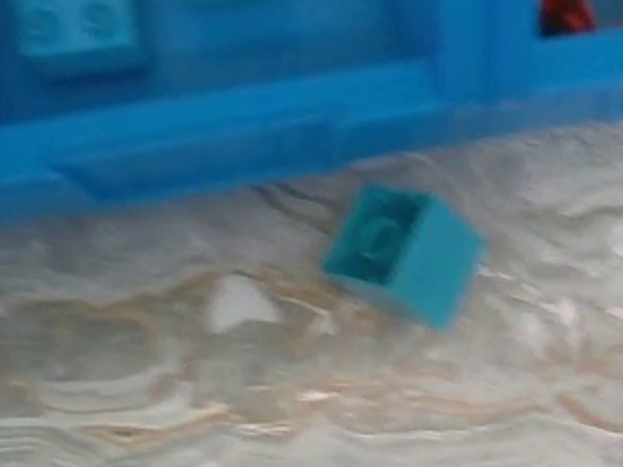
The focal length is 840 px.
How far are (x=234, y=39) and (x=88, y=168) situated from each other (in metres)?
0.08

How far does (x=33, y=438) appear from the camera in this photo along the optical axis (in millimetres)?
262

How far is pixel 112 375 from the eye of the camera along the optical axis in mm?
266

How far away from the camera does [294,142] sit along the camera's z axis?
23.5cm

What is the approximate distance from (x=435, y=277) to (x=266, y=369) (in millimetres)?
61

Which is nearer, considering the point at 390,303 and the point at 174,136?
the point at 174,136

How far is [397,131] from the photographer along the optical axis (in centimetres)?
23.7

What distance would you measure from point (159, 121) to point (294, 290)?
71mm

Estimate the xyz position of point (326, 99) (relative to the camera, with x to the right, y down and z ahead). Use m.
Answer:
(0.005, -0.034, 0.226)

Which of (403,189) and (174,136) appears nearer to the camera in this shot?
(174,136)

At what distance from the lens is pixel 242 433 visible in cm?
25.9

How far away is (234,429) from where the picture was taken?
0.850 feet

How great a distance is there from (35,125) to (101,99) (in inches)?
2.35

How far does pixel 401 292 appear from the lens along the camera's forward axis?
0.788ft

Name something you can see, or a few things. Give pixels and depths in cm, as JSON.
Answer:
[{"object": "small teal-blue brick", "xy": [401, 253], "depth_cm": 24.1}]

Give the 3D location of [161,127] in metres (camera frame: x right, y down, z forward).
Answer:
(-0.037, -0.026, 0.226)

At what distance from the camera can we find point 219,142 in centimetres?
22.9
